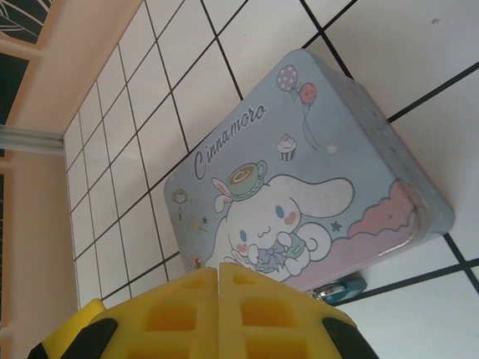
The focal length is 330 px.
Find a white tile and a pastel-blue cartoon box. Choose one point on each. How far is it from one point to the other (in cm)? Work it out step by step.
White tile: pixel (273, 25), depth ≈ 31.9 cm
Pastel-blue cartoon box: pixel (303, 189), depth ≈ 19.0 cm
Gap across the image ≈ 14.9 cm
Depth gap = 31.9 - 19.0 = 12.9 cm
Total distance = √(gap across the image² + depth gap²) = √(14.9² + 12.9²) = 19.7 cm
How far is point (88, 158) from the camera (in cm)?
64.8
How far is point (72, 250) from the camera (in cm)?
66.7
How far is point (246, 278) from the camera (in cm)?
8.1
